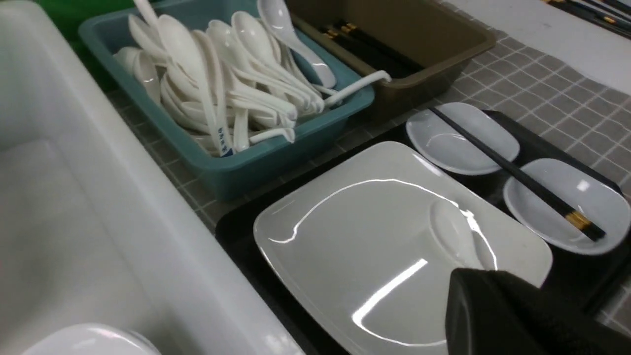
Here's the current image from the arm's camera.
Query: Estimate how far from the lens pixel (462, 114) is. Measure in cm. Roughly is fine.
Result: 60 cm or so.
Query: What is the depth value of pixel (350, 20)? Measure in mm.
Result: Maybe 793 mm.
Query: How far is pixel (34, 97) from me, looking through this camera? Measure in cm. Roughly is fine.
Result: Estimated at 48 cm.
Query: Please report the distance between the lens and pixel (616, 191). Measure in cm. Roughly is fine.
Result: It's roughly 53 cm from the lens.
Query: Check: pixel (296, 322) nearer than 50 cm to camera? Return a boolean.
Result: true
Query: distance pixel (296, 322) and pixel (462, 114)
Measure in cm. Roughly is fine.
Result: The distance is about 36 cm.
